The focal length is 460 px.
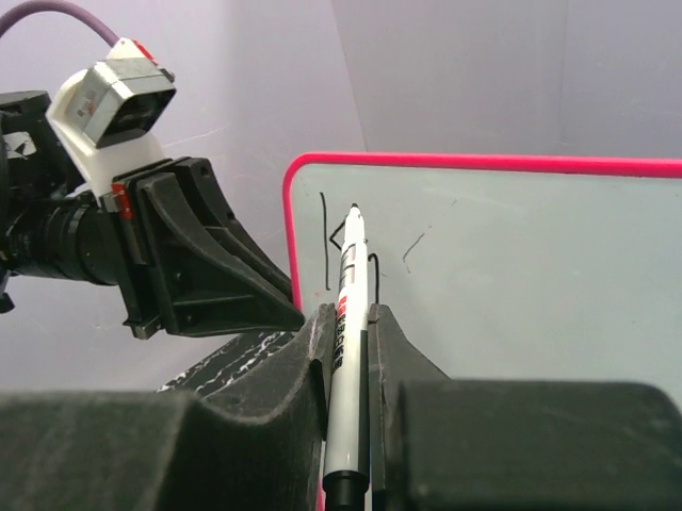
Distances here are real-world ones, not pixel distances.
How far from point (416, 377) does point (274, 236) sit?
2.586 ft

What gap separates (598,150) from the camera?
56.1 cm

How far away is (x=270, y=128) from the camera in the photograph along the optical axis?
78.9 centimetres

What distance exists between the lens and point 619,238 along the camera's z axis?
0.162m

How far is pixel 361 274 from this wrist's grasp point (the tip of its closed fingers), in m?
0.016

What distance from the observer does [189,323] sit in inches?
11.49

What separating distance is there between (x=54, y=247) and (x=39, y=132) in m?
0.068

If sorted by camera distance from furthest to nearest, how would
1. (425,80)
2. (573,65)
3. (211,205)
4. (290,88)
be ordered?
(290,88) > (425,80) > (573,65) > (211,205)

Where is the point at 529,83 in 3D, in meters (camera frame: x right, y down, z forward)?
(0.252, -0.230, 0.600)

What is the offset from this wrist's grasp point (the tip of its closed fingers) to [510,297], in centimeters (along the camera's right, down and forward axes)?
(7.0, -0.1, 4.6)

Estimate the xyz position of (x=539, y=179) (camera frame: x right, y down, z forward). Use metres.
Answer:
(0.077, -0.030, 0.174)

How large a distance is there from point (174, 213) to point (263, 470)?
23.2 cm

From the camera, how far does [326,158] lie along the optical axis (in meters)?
0.239

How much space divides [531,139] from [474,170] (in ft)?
1.669

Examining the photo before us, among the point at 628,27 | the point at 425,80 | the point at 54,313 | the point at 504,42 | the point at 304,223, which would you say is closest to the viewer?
the point at 304,223

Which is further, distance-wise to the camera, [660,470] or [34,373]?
[34,373]

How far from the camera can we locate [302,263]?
0.269 metres

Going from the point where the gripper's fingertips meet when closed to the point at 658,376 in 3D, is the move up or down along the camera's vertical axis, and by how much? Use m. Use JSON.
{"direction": "down", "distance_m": 0.027}

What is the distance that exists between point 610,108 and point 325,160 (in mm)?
455

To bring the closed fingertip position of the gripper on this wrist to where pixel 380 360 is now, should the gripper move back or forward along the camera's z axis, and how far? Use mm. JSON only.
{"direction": "back", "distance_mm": 56}

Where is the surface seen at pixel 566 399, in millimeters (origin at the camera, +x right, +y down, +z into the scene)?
(16, 11, 32)

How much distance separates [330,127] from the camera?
0.861 m

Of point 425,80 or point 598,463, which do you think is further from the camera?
point 425,80

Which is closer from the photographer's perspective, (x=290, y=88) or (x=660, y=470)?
(x=660, y=470)

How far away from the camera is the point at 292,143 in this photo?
32.43 inches

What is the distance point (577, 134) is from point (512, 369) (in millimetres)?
482

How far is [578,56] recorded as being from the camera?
533 millimetres
